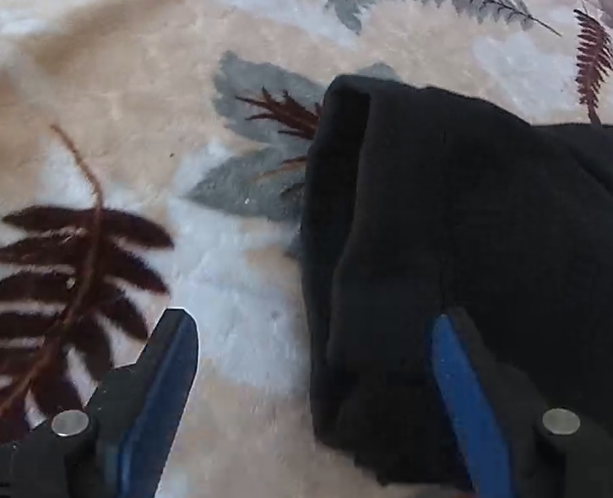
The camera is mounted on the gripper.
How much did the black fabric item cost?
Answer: Can't tell from the photo.
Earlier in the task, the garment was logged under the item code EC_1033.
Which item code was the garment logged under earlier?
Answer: The garment was logged under the item code EC_1033.
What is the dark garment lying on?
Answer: A leaf-patterned blanket or cloth.
Work out how far the surface at (435, 495) is from the black pants near (488, 258). In centimeters, please.
Answer: Close to 9.3 cm.
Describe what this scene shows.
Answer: A black piece of fabric, which looks like part of a garment, lies on a soft beige and white cloth printed with leaves in dark red and grey. Two dark gripper fingers with blue inner surfaces reach in from the bottom of the view, one on each side.
Next: the surface at (292, 229) or the surface at (320, 412), which is closer to the camera?
Answer: Going with the surface at (320, 412).
